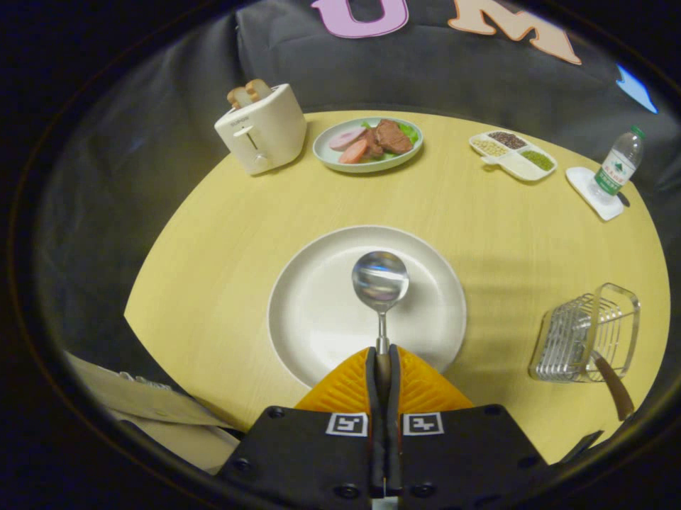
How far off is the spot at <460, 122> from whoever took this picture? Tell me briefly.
Close to 41.8 centimetres.
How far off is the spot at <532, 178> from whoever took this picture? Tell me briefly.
Close to 27.0 centimetres.
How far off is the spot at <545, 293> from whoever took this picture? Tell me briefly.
Close to 19.7 centimetres.
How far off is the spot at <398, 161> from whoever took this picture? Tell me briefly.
Close to 34.2 centimetres.
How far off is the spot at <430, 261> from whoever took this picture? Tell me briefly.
Close to 24.6 centimetres.
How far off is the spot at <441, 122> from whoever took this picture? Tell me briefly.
Close to 42.9 centimetres.
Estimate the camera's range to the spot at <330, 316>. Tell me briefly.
Looks like 25.7 centimetres.
